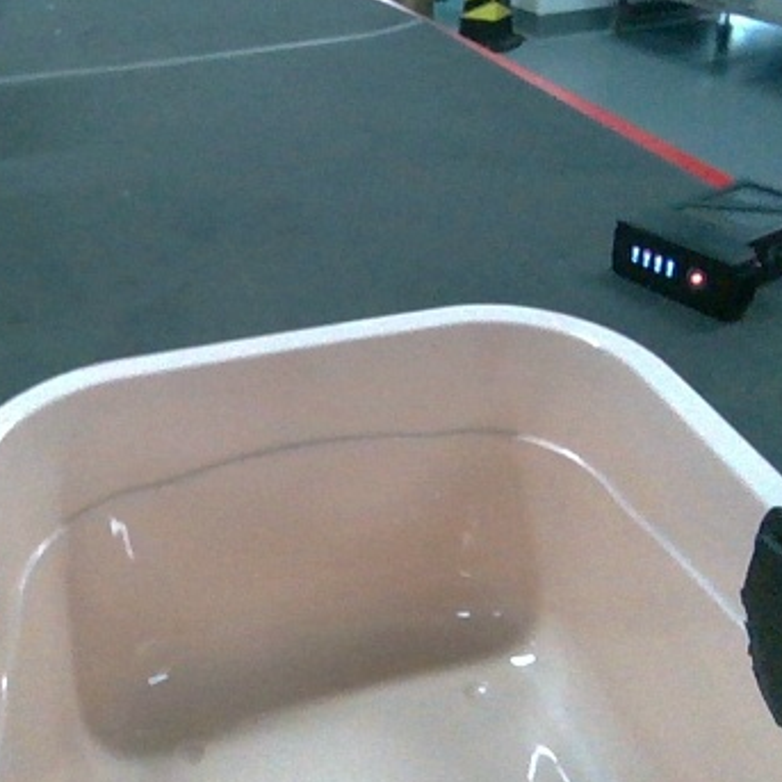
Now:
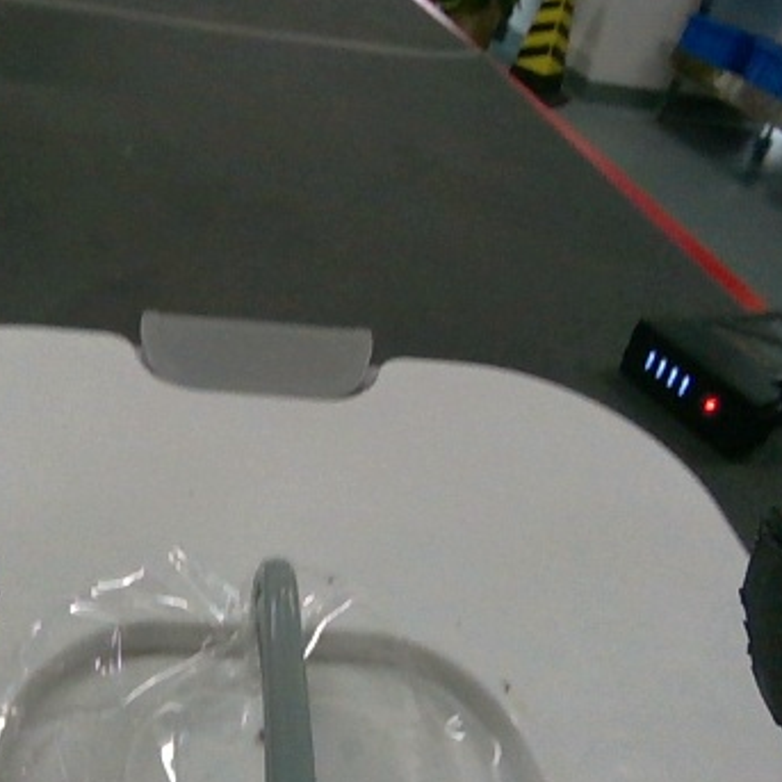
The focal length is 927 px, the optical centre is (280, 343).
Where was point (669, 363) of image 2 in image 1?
[652, 253]
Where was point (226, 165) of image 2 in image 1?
[217, 183]
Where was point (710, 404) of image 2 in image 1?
[696, 278]
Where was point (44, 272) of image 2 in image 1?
[84, 316]
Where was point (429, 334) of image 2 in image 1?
[435, 282]
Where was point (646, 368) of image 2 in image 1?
[633, 262]
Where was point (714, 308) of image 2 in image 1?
[688, 195]
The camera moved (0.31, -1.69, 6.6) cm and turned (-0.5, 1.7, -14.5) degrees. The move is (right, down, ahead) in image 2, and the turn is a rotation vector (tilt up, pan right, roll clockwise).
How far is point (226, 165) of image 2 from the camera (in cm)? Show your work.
In image 1: (217, 183)
Lens distortion: small
With the camera's turn undone = (217, 183) rotated by (0.5, -1.7, 14.5) degrees = (233, 160)
Parallax in x = 233 - 226 = 7 px, too small to triangulate
Depth ≈ 83.3 cm
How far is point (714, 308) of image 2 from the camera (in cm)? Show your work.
In image 1: (688, 195)
Lens distortion: small
With the camera's turn undone = (688, 195) rotated by (0.5, -1.7, 14.5) degrees = (681, 291)
Parallax in x = 681 - 714 = -33 px
Pixels from centre = 681 - 280 = 401 px
Depth = (focal length × move right - pixels from centre × move ahead) / parallax = (927 × 0.31 - 401 × 6.6) / (-33) = (287.37 - 2646.6) / (-33) = -2359.23 / (-33) = 71.5 cm
